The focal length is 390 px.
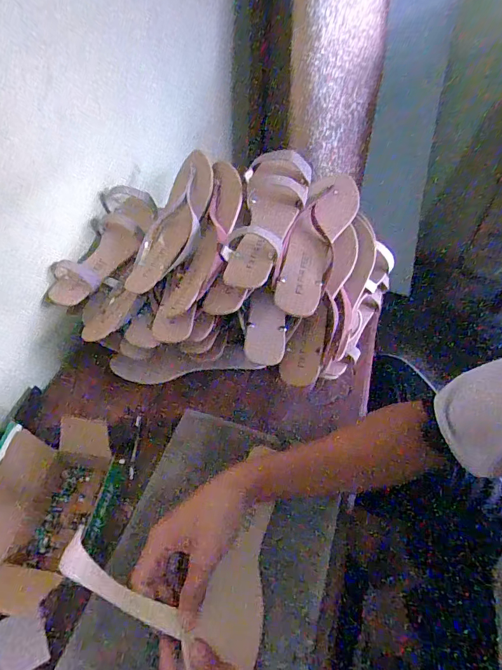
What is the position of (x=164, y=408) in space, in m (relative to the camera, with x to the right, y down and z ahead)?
(-0.116, 0.099, 0.521)

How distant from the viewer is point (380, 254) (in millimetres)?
568

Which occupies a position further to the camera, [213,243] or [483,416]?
[213,243]

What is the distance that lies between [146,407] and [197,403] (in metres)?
0.072

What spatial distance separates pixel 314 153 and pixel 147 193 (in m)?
0.267

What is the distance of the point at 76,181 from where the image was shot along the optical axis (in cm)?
53.7

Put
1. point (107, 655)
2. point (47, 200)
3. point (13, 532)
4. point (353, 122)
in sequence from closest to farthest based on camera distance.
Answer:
point (107, 655) → point (13, 532) → point (353, 122) → point (47, 200)

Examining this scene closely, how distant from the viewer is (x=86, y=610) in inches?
14.78

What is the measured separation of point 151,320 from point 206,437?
165 mm

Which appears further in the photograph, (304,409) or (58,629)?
(304,409)

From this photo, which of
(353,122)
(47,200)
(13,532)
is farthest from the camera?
(47,200)

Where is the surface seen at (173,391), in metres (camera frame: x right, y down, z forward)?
(-0.106, 0.077, 0.530)

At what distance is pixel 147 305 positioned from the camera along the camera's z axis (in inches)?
19.83

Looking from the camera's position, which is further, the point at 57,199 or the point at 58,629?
the point at 57,199

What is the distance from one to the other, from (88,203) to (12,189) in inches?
4.18

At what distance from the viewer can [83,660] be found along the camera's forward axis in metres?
0.348

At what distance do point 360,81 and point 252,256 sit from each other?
8.11 inches

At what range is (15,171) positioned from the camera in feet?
1.554

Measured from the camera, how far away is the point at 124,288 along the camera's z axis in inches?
20.36

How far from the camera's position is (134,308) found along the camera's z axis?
508mm

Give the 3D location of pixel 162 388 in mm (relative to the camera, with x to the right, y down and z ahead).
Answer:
(-123, 74, 537)

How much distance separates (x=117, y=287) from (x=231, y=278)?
0.173 m

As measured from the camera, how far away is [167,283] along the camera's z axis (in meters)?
0.503
